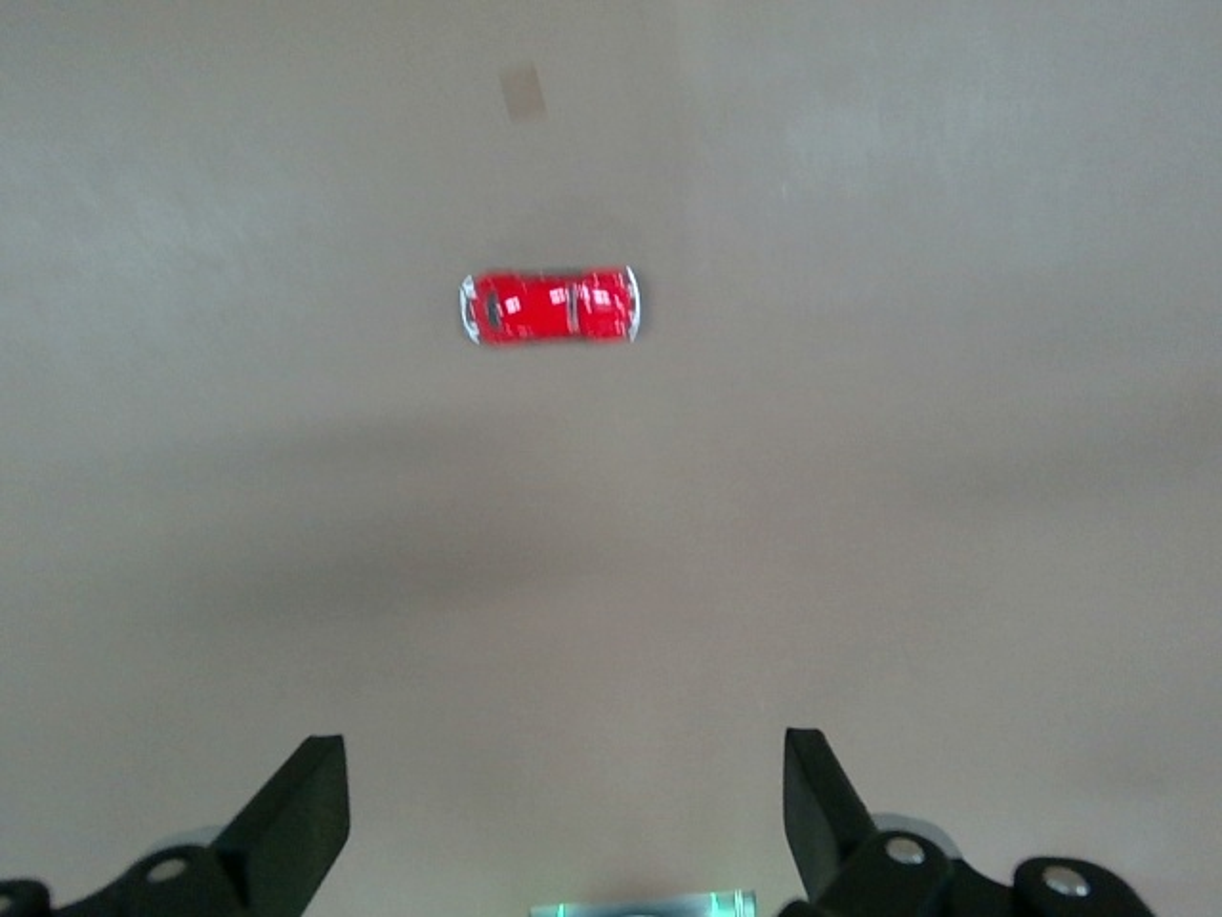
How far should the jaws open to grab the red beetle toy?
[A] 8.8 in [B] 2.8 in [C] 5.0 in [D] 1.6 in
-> D
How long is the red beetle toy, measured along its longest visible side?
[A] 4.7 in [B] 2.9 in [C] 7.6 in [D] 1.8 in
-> A
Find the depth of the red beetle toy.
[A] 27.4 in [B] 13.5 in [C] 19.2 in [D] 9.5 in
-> C
